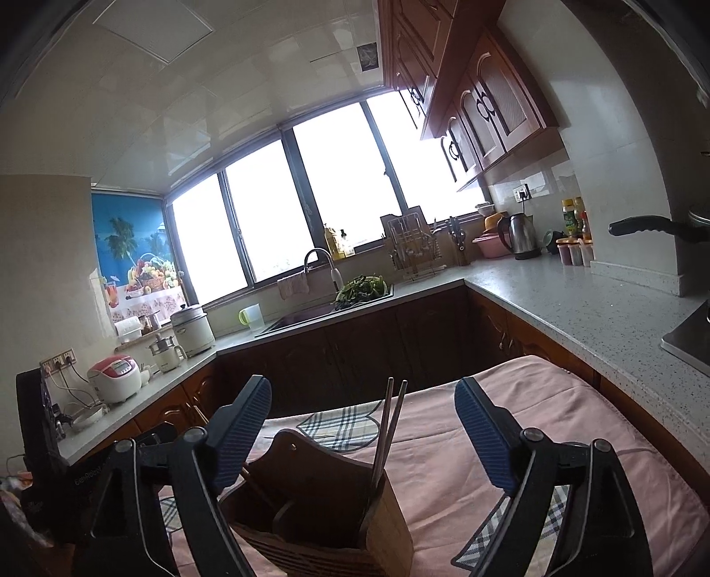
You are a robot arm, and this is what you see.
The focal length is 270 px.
### What's the range from the camera to the point at (225, 234)?
Approximately 2.10 metres.

### Estimate depth: the point at (291, 270).
The depth is 2.05 metres.

### Which sits further from the lens, the point at (327, 403) or the point at (354, 456)?
The point at (327, 403) sits farther back.

### The point at (366, 353) is how far from the camera?
1.35 metres from the camera.

